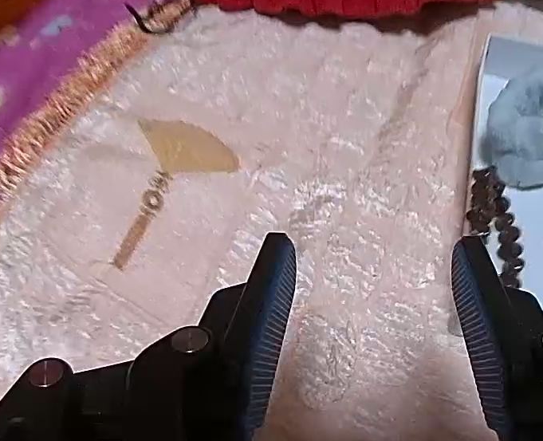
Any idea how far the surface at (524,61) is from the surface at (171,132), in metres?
About 0.240 m apart.
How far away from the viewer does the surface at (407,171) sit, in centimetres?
The camera is 25.3 cm from the surface at (407,171).
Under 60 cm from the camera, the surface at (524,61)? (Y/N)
Y.
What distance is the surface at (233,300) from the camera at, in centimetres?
I'd say 9.7 cm.
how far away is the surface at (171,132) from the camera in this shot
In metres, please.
I'd say 0.282 m.
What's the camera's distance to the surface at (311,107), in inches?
Maybe 11.5 in.
